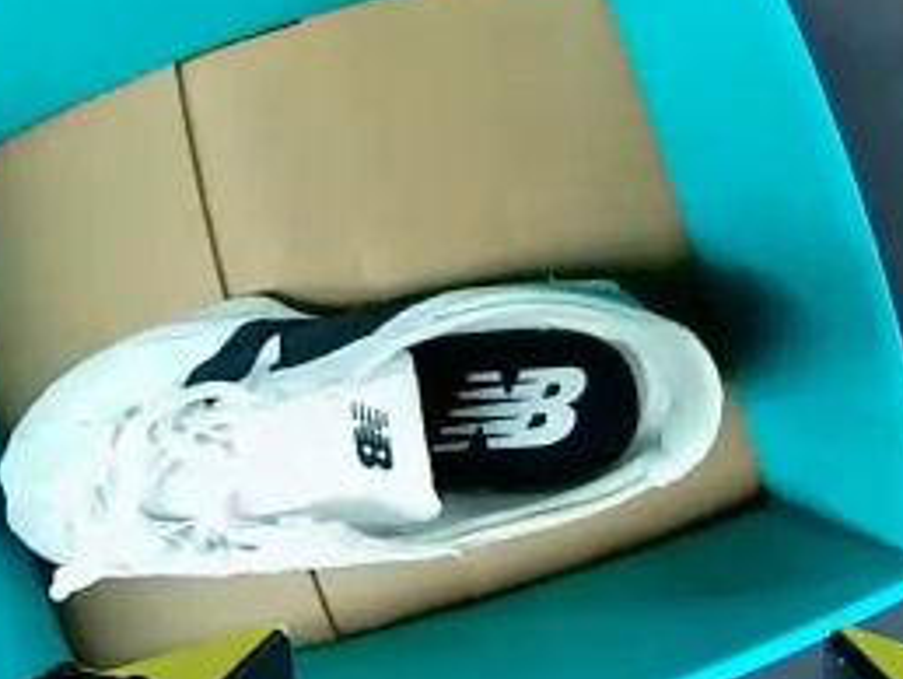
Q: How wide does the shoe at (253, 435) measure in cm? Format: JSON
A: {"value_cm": 8}
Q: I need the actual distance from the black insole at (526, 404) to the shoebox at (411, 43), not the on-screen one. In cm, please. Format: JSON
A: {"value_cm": 18}
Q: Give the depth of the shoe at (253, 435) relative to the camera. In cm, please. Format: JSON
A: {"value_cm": 22}
